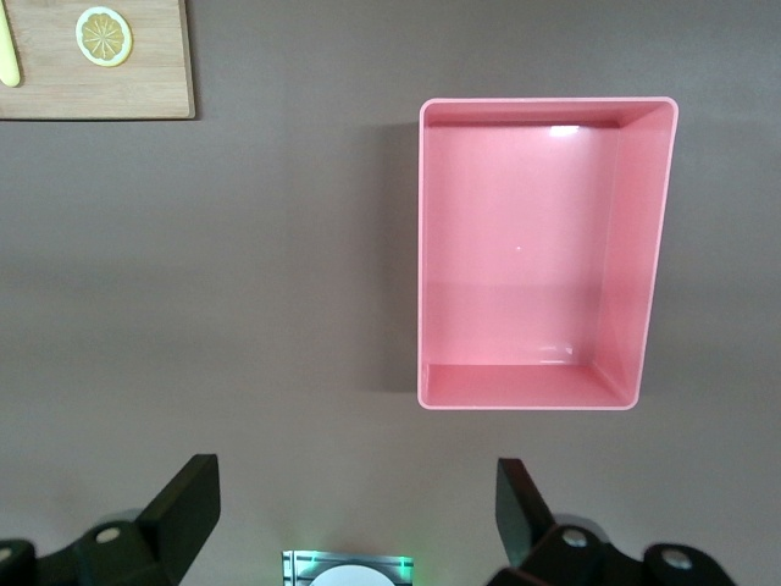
**Question:** distance gripper fingertips→the bin at column 421, row 243, in metres? A rough figure will do.
**Answer:** 0.35 m.

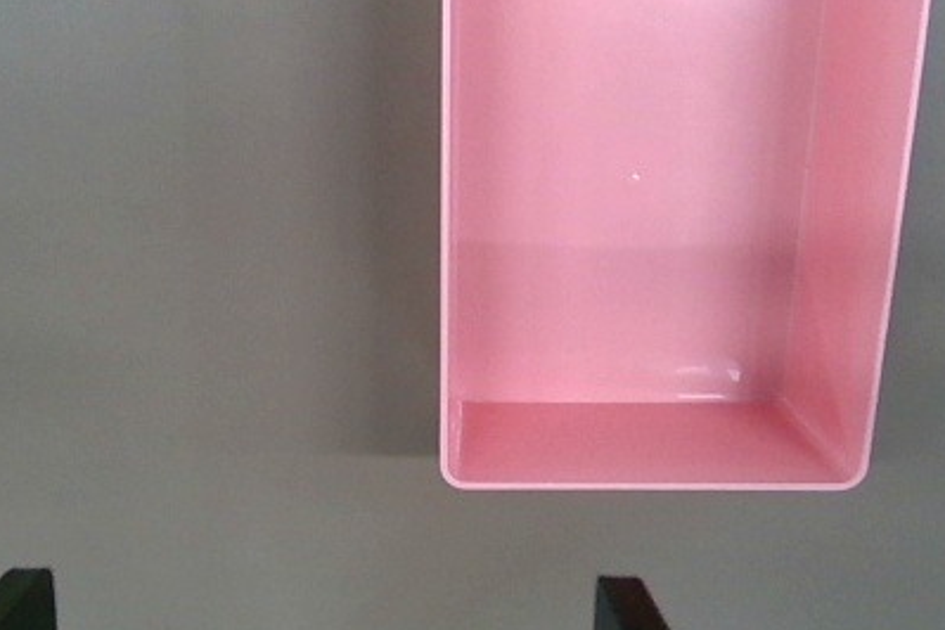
**Question:** distance gripper fingertips→the pink rectangular plastic bin at column 889, row 185, in metres? A rough figure will do.
**Answer:** 0.43 m.

